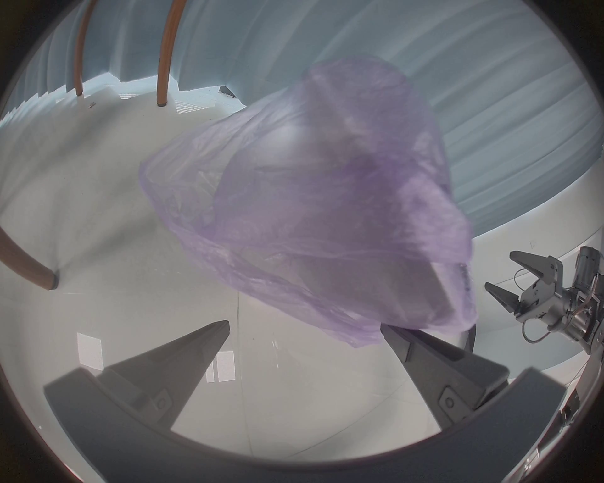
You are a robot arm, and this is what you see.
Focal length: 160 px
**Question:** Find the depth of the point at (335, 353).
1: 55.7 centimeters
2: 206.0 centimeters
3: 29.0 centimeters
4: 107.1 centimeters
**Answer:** 3: 29.0 centimeters

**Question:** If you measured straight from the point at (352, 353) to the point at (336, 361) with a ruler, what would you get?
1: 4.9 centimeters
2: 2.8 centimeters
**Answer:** 1: 4.9 centimeters

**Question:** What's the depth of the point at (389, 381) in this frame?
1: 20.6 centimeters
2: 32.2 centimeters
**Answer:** 2: 32.2 centimeters

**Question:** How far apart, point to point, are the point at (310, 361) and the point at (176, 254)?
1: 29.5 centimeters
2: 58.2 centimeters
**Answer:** 1: 29.5 centimeters

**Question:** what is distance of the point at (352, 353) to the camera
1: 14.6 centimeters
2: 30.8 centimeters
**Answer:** 2: 30.8 centimeters

